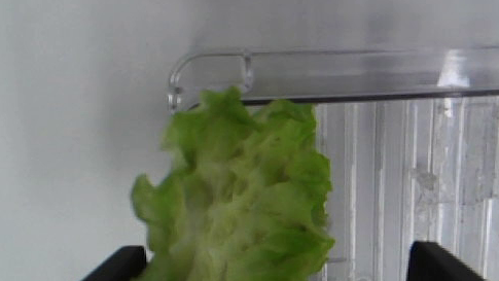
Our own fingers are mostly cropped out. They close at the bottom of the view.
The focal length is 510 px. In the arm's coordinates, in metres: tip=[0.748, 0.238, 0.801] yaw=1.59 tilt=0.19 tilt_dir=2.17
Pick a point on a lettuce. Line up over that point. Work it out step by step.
Lettuce: pixel (247, 266)
Spot straight below the gripper: (251, 208)
Gap right in the picture ≈ 0.000 m
Gap up in the picture ≈ -0.024 m
Picture right, in the arm's axes = (cos(yaw), sin(yaw)) = (cos(1.59), sin(1.59)) = (-0.019, 1.000)
Picture up, in the arm's axes = (-sin(yaw), cos(yaw)) = (-1.000, -0.019)
Move = gap right × picture right + gap up × picture up = 0.000 × (-0.019, 1.000) + (-0.024) × (-1.000, -0.019) = (0.024, 0.000) m
New position = tip + move = (0.748, 0.238) + (0.024, 0.000) = (0.772, 0.238) m
Length of the move = √(0.024² + 0.000²) = 0.024 m
Lined up to begin with (within 0.02 m)? 0.024 ≥ 0.02, so no
